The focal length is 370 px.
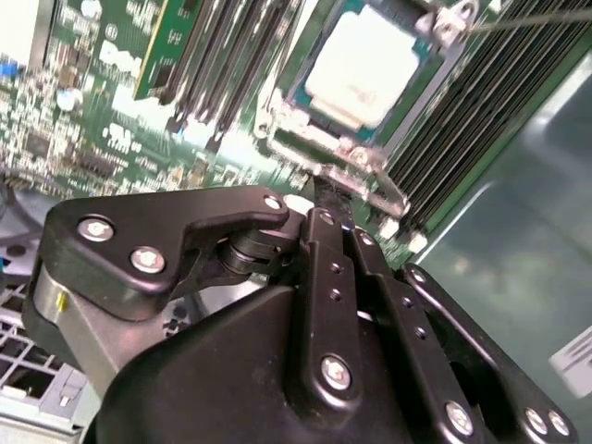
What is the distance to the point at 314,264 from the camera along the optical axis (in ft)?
0.299

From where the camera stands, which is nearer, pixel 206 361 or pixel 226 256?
pixel 206 361

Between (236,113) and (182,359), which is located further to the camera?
(236,113)

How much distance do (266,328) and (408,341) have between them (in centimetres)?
3.1

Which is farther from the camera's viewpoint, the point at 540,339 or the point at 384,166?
the point at 384,166

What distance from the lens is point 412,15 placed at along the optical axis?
0.539ft

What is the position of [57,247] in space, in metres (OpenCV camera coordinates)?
(-0.043, 0.005, 0.065)

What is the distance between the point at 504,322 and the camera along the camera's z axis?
155 mm

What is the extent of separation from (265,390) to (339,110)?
0.483 feet

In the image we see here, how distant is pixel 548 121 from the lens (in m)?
0.183

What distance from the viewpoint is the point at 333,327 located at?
0.072m

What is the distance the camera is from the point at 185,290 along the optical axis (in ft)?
0.317

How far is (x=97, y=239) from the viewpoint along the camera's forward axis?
6.9 cm

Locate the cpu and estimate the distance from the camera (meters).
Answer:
[363, 67], 0.170 meters

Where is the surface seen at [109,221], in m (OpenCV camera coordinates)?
(-0.038, 0.000, 0.075)

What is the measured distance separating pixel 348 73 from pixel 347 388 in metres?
0.147

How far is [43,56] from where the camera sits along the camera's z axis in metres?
0.172

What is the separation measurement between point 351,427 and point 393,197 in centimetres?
15.5
